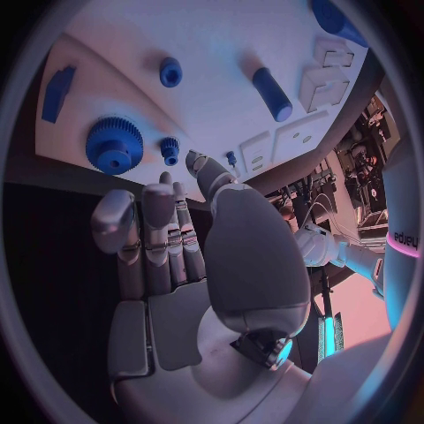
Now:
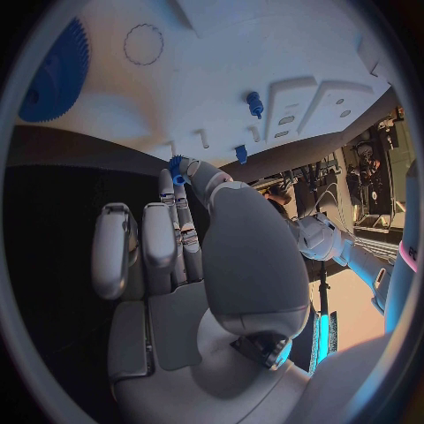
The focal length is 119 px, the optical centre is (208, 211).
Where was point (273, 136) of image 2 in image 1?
[251, 170]
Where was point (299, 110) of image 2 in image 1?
[263, 152]
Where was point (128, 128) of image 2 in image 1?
[156, 178]
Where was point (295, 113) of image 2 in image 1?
[261, 154]
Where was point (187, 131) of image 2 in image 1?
[191, 177]
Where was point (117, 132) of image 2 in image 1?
[149, 180]
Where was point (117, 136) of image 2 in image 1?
[148, 182]
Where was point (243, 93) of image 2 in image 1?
[223, 153]
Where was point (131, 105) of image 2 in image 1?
[160, 168]
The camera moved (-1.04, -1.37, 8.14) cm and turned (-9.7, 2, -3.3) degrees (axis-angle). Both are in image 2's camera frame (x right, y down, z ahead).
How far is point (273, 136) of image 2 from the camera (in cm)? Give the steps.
In image 1: (251, 170)
Lens distortion: too large to triangulate
Estimated depth: about 16.5 cm
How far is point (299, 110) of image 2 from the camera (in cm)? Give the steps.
In image 1: (263, 152)
Lens distortion: too large to triangulate
Estimated depth: about 10.5 cm
